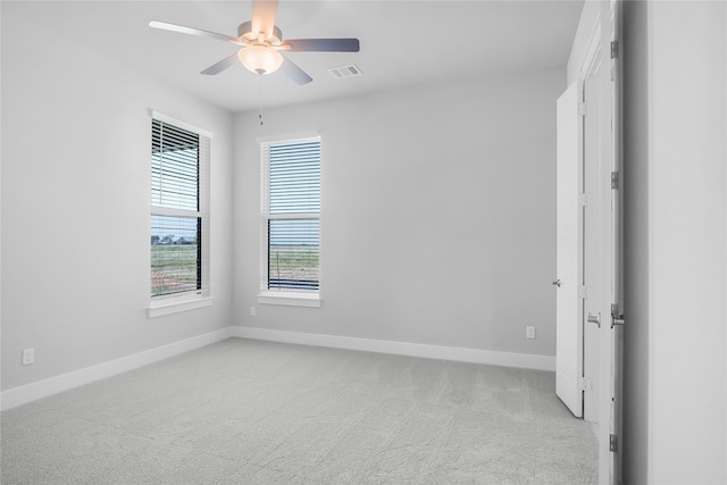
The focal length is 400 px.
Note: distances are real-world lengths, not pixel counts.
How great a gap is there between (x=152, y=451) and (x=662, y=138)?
283 cm

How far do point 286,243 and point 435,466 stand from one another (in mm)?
3326

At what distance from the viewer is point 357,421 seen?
265cm

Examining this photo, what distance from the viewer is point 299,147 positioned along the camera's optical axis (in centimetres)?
483

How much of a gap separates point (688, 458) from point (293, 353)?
3.54m

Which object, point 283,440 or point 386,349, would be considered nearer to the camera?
point 283,440

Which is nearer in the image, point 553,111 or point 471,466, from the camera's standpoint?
point 471,466

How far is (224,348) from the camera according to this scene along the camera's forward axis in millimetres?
4496

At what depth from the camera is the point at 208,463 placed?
213 centimetres

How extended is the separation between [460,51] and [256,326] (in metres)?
3.78

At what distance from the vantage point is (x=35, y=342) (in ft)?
9.93

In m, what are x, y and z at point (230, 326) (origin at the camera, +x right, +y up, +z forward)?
(-1.70, -1.07, 5.07)

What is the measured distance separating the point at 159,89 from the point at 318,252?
93.4 inches

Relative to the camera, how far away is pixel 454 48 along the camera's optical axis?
3371 millimetres

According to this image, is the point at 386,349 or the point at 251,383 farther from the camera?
the point at 386,349

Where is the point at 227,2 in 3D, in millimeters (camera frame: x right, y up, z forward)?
(-914, 1615, 2686)

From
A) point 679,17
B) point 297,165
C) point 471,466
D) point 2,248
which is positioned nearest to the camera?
point 679,17

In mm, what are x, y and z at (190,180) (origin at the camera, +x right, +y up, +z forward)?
(-1969, 710, 4531)

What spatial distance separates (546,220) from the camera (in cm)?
375

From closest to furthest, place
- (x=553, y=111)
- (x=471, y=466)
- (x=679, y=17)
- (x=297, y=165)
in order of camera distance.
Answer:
(x=679, y=17), (x=471, y=466), (x=553, y=111), (x=297, y=165)

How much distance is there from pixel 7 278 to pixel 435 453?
3143mm

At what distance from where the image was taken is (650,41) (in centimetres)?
141

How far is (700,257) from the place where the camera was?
4.14 feet
